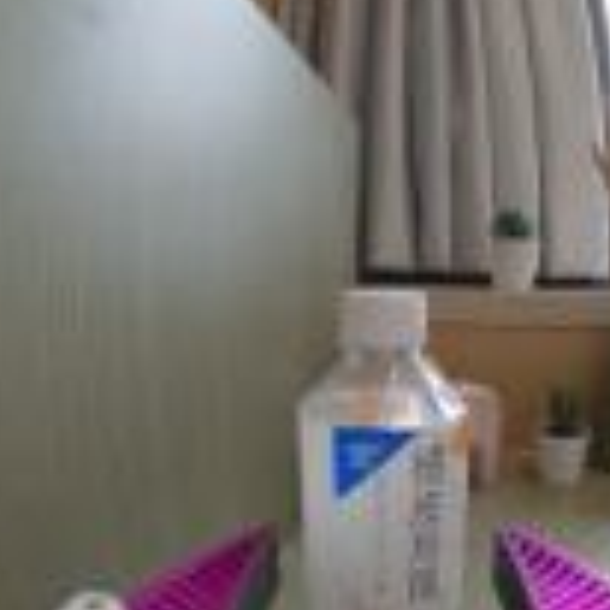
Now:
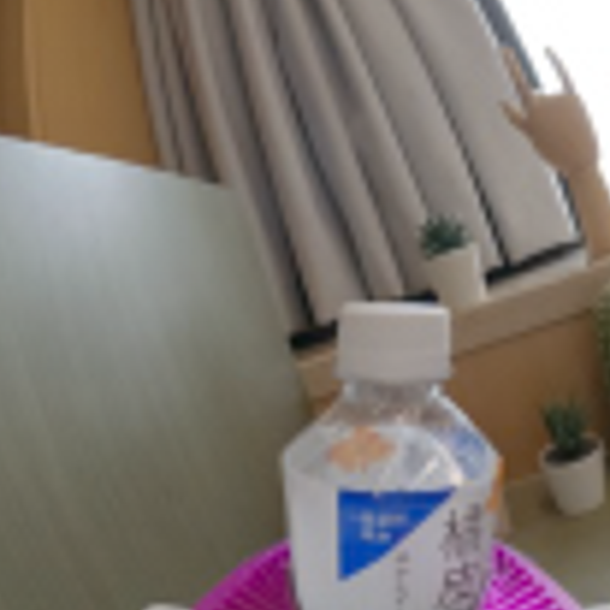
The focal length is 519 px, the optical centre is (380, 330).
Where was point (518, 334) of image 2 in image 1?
[547, 328]
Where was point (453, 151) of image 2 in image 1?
[532, 165]
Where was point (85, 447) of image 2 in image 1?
[237, 271]
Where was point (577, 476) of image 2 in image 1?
[563, 452]
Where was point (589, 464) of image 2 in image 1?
[575, 446]
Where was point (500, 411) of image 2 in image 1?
[511, 386]
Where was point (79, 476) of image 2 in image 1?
[228, 291]
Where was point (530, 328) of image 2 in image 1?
[559, 326]
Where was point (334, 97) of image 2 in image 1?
[447, 81]
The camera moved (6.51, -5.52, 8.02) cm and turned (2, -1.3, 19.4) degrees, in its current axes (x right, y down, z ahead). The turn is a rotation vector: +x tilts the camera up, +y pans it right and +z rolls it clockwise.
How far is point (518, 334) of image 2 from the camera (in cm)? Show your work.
Match in image 1: (547, 328)
Lens distortion: too large to triangulate
Depth ≈ 51.5 cm
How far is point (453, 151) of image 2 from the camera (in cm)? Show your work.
Match in image 1: (532, 165)
Lens distortion: too large to triangulate
Depth ≈ 77.8 cm
